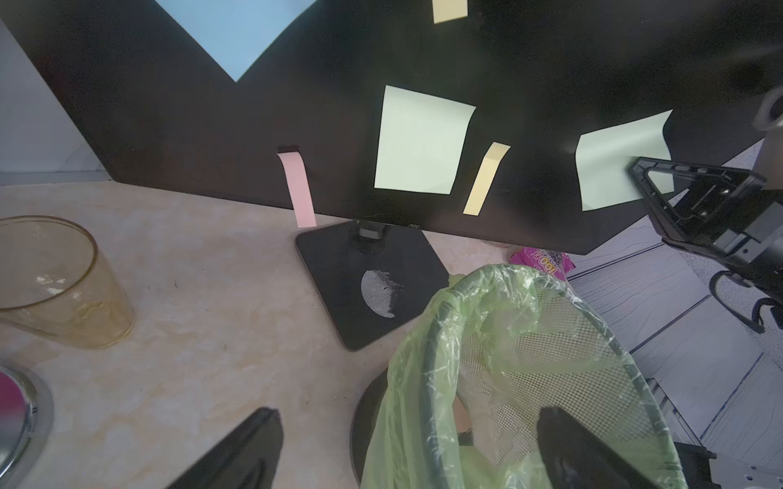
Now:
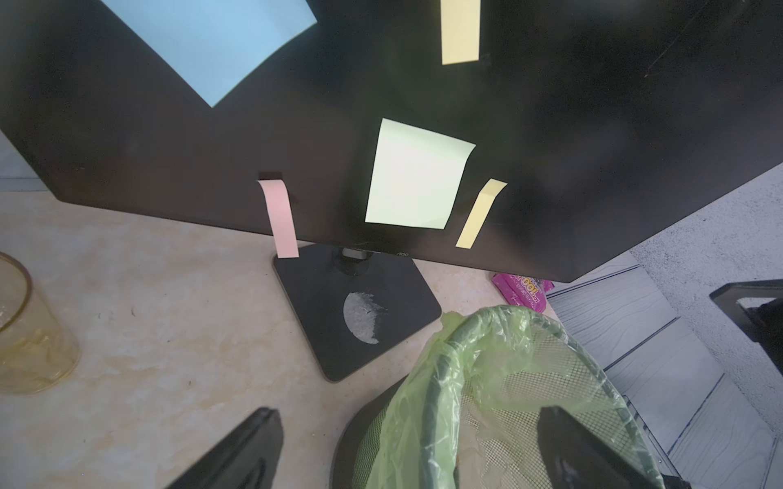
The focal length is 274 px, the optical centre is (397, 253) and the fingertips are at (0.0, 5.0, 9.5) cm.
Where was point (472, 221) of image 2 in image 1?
[477, 187]
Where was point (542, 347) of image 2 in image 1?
[549, 307]
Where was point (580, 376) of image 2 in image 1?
[587, 335]
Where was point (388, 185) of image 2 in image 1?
[394, 151]
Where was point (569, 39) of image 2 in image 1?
out of view
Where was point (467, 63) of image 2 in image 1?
[458, 20]
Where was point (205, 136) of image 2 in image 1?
[231, 112]
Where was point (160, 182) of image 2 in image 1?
[195, 158]
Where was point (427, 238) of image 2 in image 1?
[435, 206]
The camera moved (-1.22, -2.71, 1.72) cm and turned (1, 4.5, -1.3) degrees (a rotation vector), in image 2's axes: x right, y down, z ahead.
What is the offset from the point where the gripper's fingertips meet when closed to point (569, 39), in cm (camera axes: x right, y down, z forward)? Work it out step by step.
Same point in image 1: out of view, so can't triangulate
Depth by eye ~ 15.5 cm
Right of the camera ~ 9.7 cm
Down from the camera ~ -11.4 cm
Offset = (right, down, depth) - fingertips = (9.7, -11.4, 15.5) - (0.0, 5.0, 9.5) = (9.7, -16.4, 6.0) cm
Between the fingers? no
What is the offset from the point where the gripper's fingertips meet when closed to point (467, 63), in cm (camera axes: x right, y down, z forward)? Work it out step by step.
Same point in image 1: (458, 20)
Lens distortion: small, but non-square pixels can throw off triangulation
Depth by eye ~ 16.1 cm
Right of the camera ~ 4.1 cm
Down from the camera ~ -10.5 cm
Offset = (right, down, depth) - fingertips = (4.1, -10.5, 16.1) - (0.0, 5.0, 9.5) = (4.1, -15.5, 6.6) cm
Between the fingers? no
